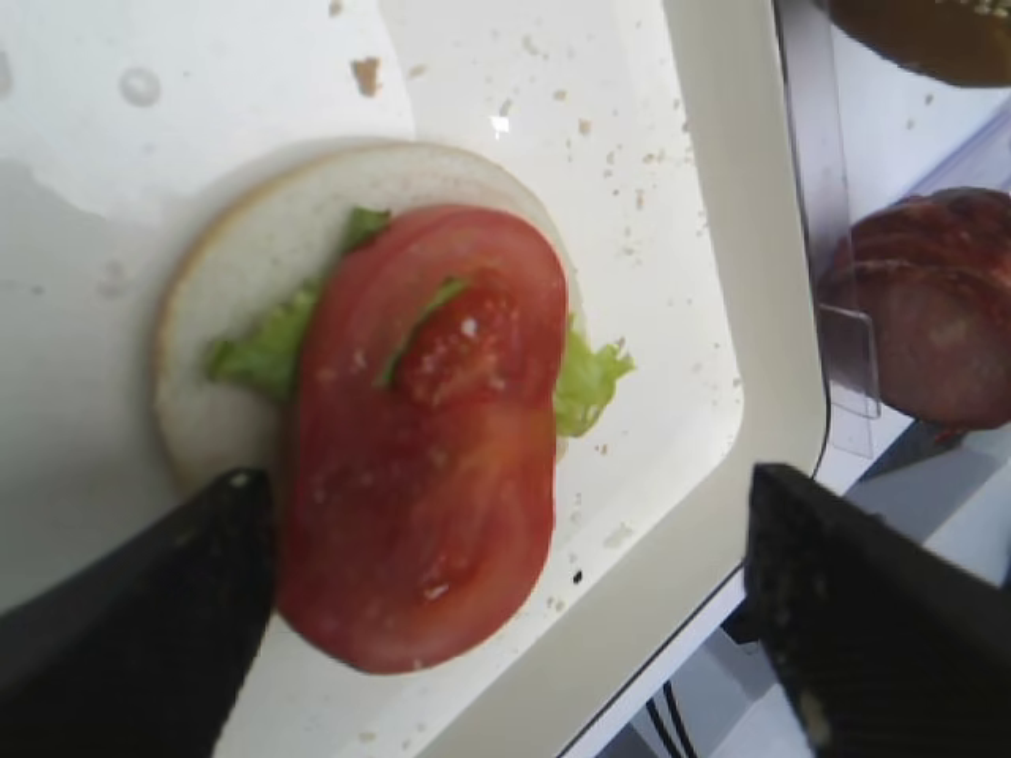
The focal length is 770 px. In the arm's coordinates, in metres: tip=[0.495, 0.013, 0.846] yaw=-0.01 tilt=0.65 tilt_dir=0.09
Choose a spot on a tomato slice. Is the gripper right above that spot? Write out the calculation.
Tomato slice: pixel (428, 457)
Going straight down, the gripper lands at: (422, 460)
Offset right in the picture ~ 0.002 m
Offset up in the picture ~ 0.000 m
Picture right, in the arm's axes = (cos(yaw), sin(yaw)) = (cos(-0.01), sin(-0.01)) = (1.000, -0.010)
Picture up, in the arm's axes = (-sin(yaw), cos(yaw)) = (0.010, 1.000)
Move = offset right * picture right + offset up * picture up = 0.002 * (1.000, -0.010) + 0.000 * (0.010, 1.000) = (0.002, 0.000) m
New position = tip + move = (0.495, 0.013) + (0.002, 0.000) = (0.497, 0.013) m
Length of the move = sqrt(0.002**2 + 0.000**2) = 0.002 m
Lined up (within 0.02 m)? 0.002 < 0.02, so yes
